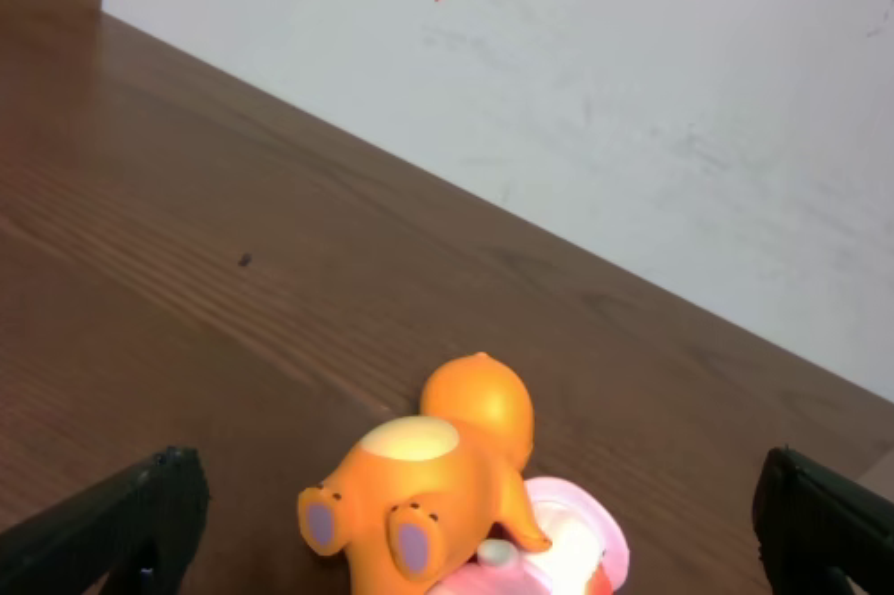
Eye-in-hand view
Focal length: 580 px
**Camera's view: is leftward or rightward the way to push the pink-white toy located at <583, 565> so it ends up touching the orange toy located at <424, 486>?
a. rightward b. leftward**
b. leftward

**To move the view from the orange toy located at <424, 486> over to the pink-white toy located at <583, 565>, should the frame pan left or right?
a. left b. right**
b. right

